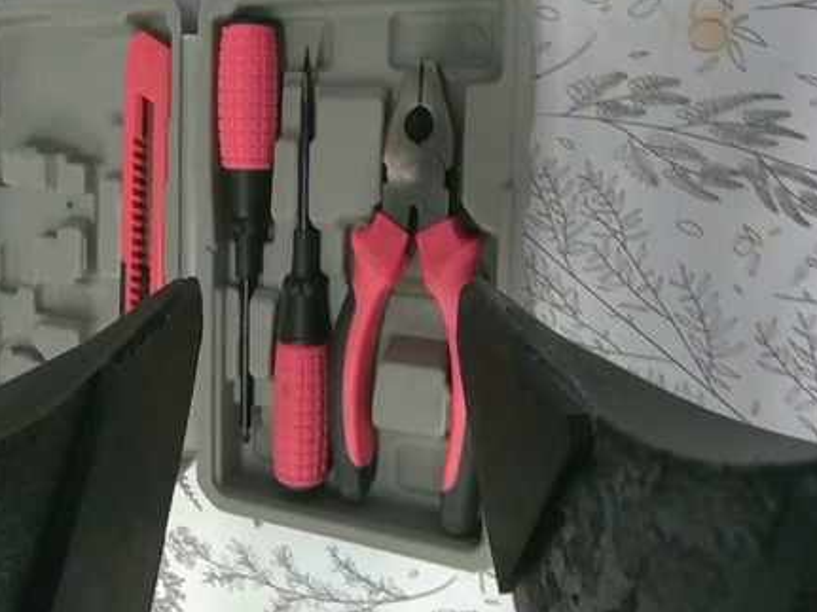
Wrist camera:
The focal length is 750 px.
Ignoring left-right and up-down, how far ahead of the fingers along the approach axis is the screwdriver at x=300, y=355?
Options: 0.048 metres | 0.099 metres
0.048 metres
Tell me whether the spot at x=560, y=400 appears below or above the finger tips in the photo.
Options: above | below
below
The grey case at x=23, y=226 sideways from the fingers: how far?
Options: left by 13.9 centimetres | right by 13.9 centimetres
left by 13.9 centimetres
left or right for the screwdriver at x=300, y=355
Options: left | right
left
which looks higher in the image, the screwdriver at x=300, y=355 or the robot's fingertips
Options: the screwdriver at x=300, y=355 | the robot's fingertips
the robot's fingertips
